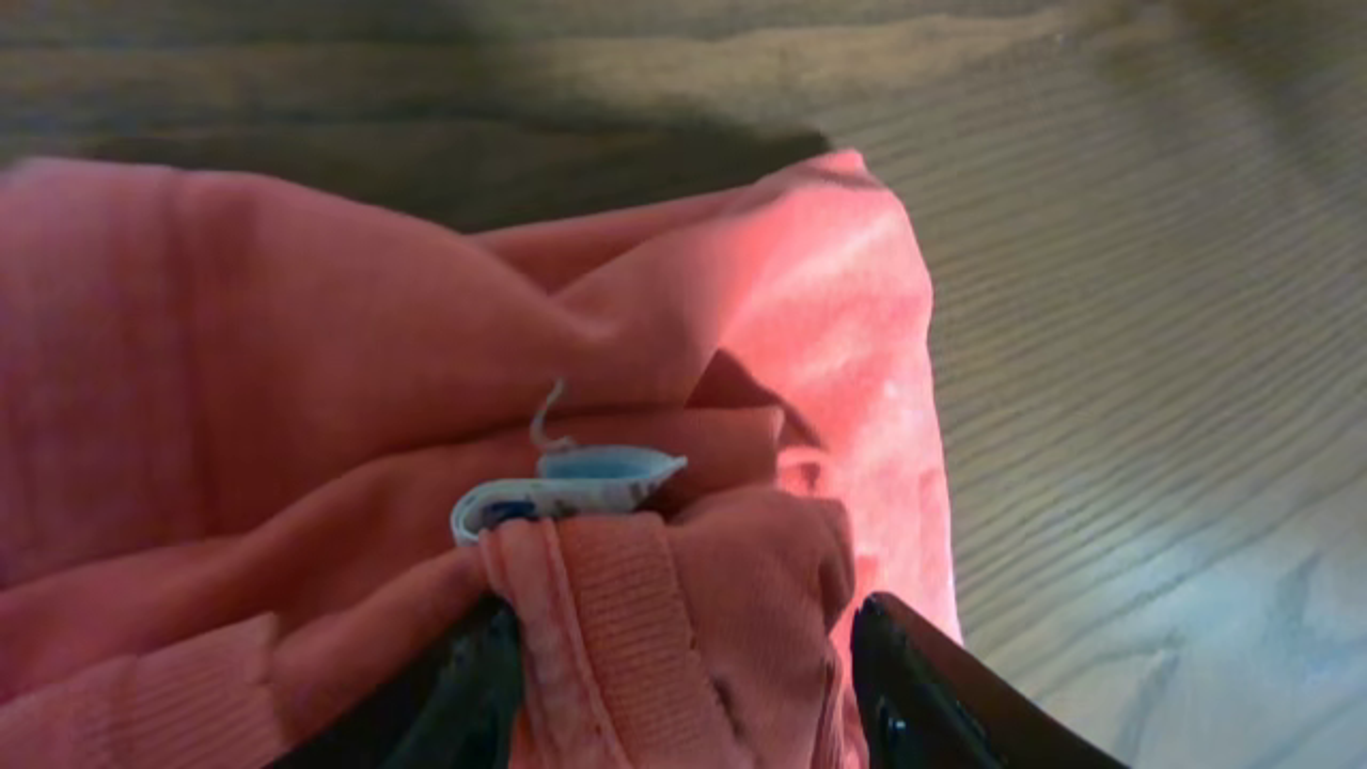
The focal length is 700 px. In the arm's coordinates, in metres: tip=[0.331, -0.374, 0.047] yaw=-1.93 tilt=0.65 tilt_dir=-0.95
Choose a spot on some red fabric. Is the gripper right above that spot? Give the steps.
Red fabric: pixel (287, 353)
Going straight down, the gripper lands at: (682, 630)
Error right in the picture ≈ -0.054 m
Error up in the picture ≈ 0.039 m
Picture right, in the arm's axes = (cos(yaw), sin(yaw)) = (cos(-1.93), sin(-1.93)) = (-0.352, -0.936)
Picture up, in the arm's axes = (-sin(yaw), cos(yaw)) = (0.936, -0.352)
Move = error right × picture right + error up × picture up = -0.054 × (-0.352, -0.936) + 0.039 × (0.936, -0.352) = (0.056, 0.037) m
New position = tip + move = (0.331, -0.374) + (0.056, 0.037) = (0.387, -0.337) m
Distance to move = √(0.056² + 0.037²) = 0.067 m
Lined up (within 0.02 m)? 0.067 ≥ 0.02, so no
